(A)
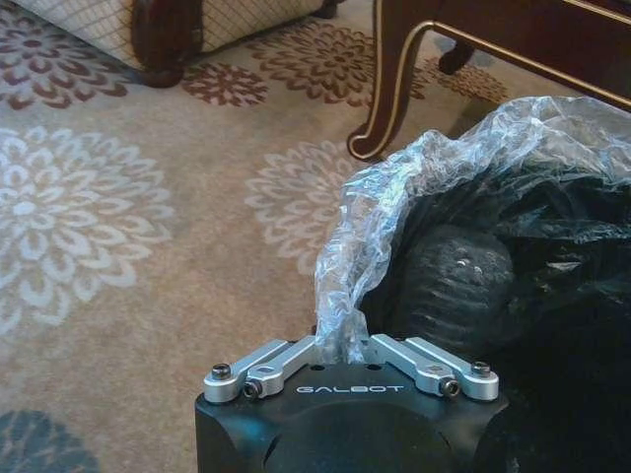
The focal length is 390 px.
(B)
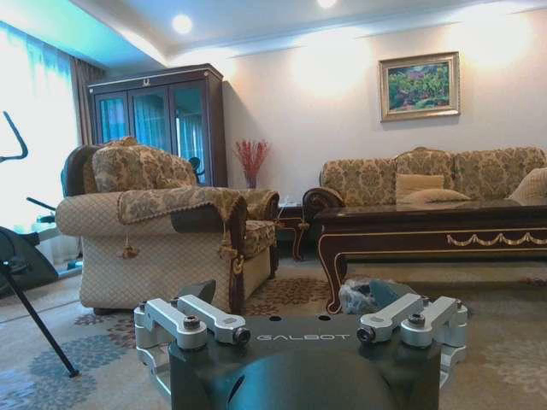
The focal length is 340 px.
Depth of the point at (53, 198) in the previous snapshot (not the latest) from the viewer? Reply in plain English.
About 64.4 centimetres.
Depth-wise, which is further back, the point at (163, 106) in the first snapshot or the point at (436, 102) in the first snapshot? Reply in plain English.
My answer is the point at (436, 102) in the first snapshot.
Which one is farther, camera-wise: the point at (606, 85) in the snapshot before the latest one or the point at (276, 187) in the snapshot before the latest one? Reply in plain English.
I think the point at (276, 187) in the snapshot before the latest one.
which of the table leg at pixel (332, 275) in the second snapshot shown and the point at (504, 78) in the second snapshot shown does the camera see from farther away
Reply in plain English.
Probably the point at (504, 78) in the second snapshot shown.
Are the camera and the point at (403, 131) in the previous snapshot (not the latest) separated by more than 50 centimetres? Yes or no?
yes
